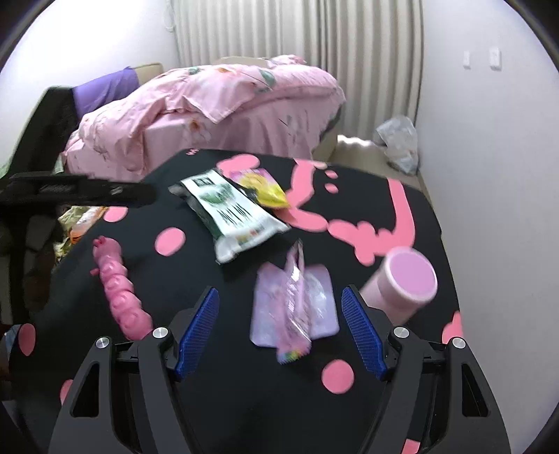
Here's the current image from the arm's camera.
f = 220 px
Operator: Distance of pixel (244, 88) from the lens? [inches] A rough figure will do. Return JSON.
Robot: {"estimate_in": 15}
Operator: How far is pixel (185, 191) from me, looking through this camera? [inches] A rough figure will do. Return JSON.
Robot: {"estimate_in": 11}
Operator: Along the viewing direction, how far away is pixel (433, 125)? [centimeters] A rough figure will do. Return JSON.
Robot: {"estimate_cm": 109}
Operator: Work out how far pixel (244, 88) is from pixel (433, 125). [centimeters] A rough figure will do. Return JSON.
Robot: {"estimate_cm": 143}
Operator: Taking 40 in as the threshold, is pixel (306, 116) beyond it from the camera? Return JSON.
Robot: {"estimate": false}
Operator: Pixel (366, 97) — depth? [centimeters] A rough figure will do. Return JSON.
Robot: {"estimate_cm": 161}
